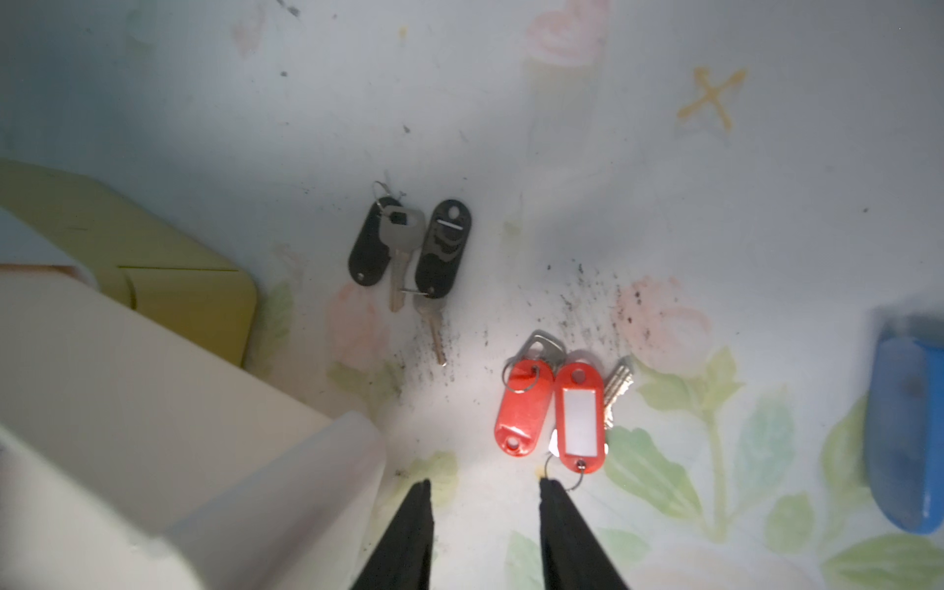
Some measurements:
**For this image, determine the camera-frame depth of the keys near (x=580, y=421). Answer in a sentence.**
The estimated depth of the keys near (x=580, y=421) from the camera is 6.1 inches.

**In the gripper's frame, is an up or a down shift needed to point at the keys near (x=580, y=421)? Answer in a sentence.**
In the end effector's frame, the vertical direction toward the keys near (x=580, y=421) is down.

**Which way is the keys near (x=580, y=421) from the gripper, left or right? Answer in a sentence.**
To bring the tool in line with the keys near (x=580, y=421), nudge it right.

